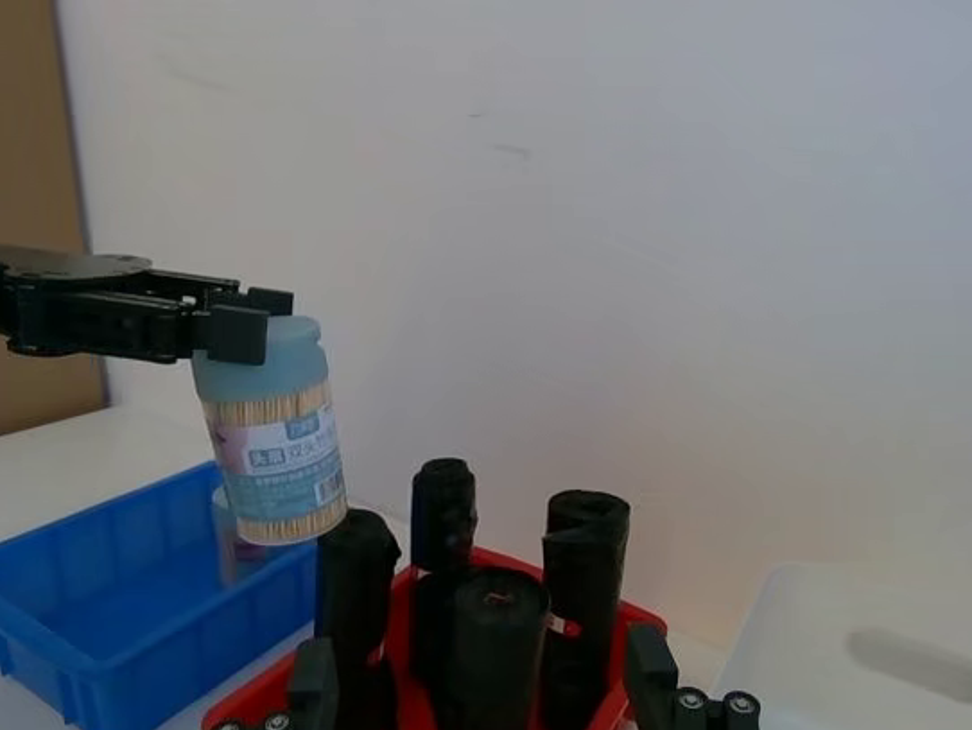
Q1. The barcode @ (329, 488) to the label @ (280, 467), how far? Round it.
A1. 1 inch

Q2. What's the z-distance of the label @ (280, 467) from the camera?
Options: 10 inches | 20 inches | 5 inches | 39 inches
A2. 10 inches

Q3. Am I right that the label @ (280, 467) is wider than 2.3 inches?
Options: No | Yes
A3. No

